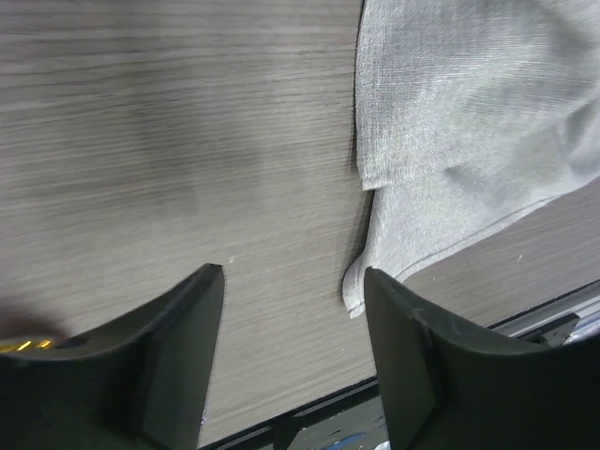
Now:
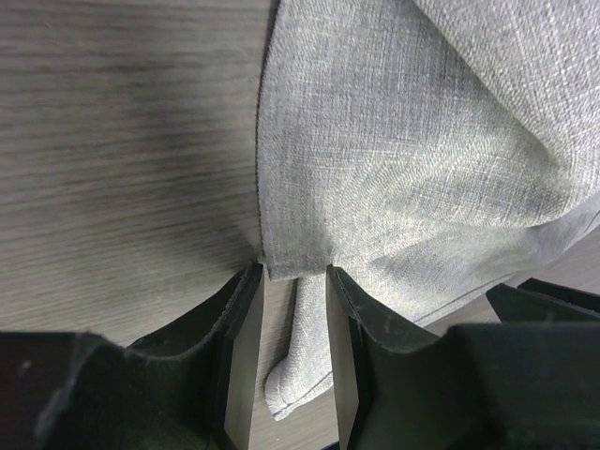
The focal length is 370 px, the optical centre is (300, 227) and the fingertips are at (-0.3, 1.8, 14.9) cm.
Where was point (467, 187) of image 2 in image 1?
[512, 90]
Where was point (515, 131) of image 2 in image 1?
[548, 38]
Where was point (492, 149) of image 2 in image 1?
[530, 55]
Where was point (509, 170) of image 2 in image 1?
[546, 71]
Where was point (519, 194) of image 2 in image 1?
[558, 88]
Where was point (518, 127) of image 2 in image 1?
[551, 34]
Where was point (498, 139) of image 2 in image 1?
[534, 46]
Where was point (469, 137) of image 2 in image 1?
[511, 47]
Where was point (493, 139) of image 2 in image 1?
[531, 46]
